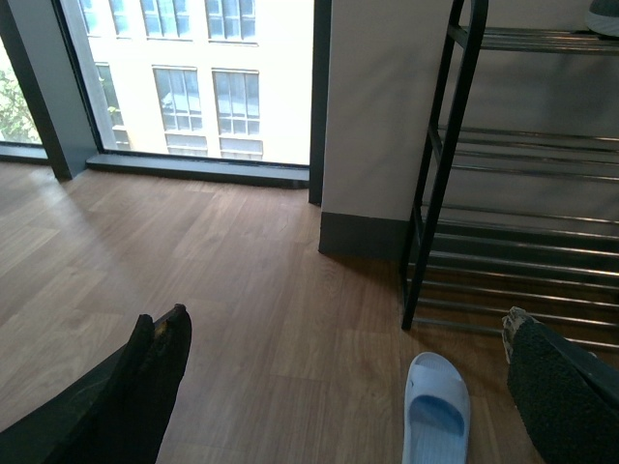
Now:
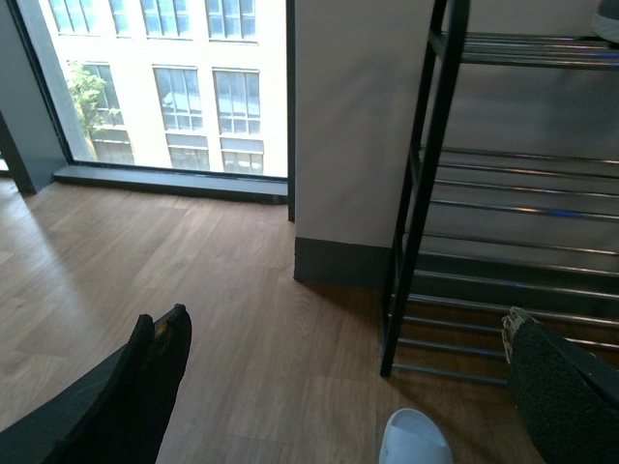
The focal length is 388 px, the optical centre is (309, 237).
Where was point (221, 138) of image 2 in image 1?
[221, 139]
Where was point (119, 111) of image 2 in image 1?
[118, 111]
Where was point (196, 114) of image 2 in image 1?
[196, 115]
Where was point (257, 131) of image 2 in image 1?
[256, 132]
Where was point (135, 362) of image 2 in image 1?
on the gripper
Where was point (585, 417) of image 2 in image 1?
on the gripper
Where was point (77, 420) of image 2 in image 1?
on the gripper
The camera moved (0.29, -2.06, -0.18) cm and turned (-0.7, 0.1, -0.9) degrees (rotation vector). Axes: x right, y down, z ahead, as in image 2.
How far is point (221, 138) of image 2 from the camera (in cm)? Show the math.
In image 1: (221, 139)
Lens distortion: small
Without the rotation = (221, 139) rotated by (0.7, -0.1, 0.9) degrees = (222, 133)
Parallax in y = 133 - 138 = -5 px, too small to triangulate
Depth by eye ≈ 120.5 cm
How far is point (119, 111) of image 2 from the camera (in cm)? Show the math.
In image 1: (118, 111)
Lens distortion: small
Without the rotation = (118, 111) rotated by (0.7, -0.1, 0.9) degrees = (118, 103)
Parallax in y = 103 - 111 = -8 px, too small to triangulate
Depth by eye ≈ 121.5 cm
